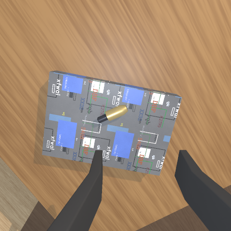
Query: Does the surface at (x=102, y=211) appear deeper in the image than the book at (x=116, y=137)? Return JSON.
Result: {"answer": true}
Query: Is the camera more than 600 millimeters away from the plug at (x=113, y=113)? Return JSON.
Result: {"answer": false}
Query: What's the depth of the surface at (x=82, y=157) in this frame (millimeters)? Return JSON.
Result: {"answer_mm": 281}
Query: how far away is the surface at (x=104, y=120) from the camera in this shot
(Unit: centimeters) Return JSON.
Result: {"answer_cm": 25.3}
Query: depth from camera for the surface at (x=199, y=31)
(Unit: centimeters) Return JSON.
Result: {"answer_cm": 25.4}
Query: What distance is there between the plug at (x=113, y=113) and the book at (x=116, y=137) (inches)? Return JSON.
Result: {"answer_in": 1.6}
